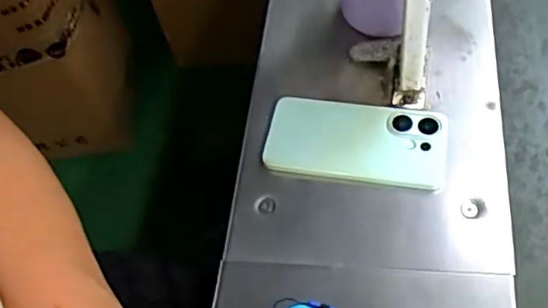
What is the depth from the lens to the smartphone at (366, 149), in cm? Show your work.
Edges: (268, 132), (446, 153)
Actual size across the view ≈ 16.4 cm
Size in the image = √((446 − 268)² + (153 − 132)²) = 179 px
Focal length ≈ 590 px
Distance = focal length × actual size ÷ size in the image = 590 × 16.4 ÷ 179 = 54.1 cm
